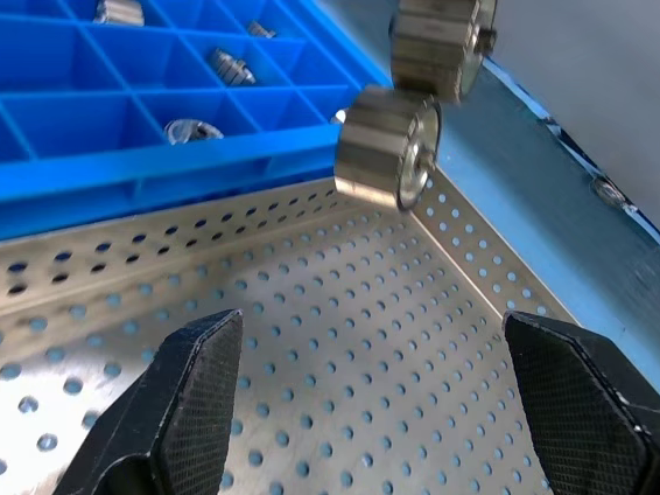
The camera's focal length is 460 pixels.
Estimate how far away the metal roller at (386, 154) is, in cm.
14.0
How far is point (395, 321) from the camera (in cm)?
26.8
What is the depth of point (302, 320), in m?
0.238
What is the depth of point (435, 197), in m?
0.335
